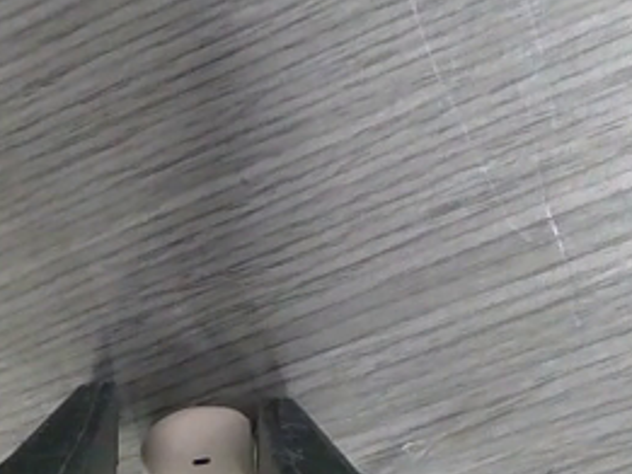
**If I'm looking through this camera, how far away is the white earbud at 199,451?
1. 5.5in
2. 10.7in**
1

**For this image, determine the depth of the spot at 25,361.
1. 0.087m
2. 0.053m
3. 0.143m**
3

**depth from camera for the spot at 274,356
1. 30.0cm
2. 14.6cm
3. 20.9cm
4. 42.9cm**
2

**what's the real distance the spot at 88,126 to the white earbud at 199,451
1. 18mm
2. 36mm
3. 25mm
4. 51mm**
4

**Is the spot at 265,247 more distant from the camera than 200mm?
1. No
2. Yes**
1

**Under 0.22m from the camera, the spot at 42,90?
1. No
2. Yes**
2

